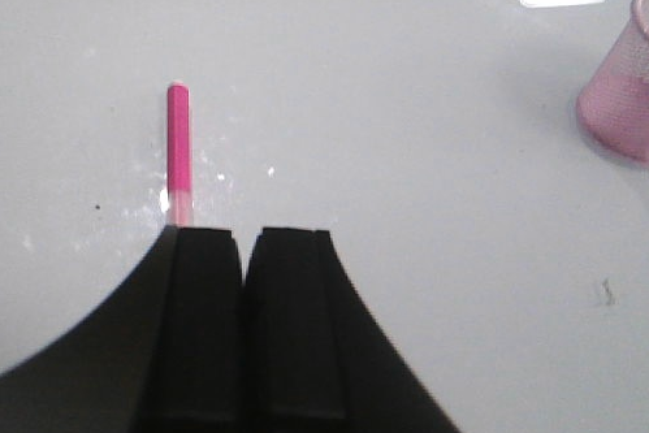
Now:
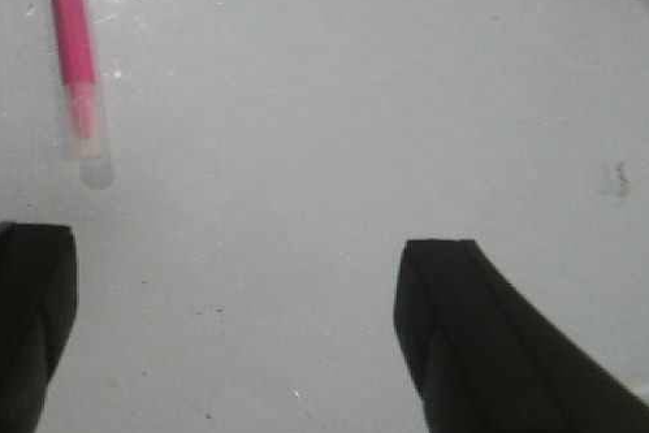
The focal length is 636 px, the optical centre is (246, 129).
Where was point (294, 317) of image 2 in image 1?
hidden
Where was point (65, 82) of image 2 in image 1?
[170, 191]
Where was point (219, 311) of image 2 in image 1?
hidden
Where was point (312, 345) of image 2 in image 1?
hidden
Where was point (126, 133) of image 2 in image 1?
hidden
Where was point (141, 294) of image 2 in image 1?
hidden
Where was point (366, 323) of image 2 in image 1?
hidden
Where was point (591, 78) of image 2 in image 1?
[578, 219]
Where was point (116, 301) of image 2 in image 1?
hidden
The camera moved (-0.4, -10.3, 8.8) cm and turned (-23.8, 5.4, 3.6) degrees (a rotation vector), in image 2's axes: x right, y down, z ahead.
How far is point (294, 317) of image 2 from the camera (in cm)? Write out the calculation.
In image 1: hidden, so can't triangulate
Depth by eye ≈ 29.0 cm
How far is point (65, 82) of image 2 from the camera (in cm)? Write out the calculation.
In image 1: (170, 191)
Lens distortion: small
Corrected for the turn = (170, 191) rotated by (23.8, -5.4, -3.6) degrees = (98, -75)
Disparity in y = -75 - 82 = -157 px
Pixels from centre = -75 - 129 = -204 px
Depth = (focal length * move down - pixels from centre * move ahead) / disparity = (636 * (-10.3) - (-204) * 8.8) / (-157) = (-6550.8 - (-1795.2)) / (-157) = -4755.6 / (-157) = 30.3 cm
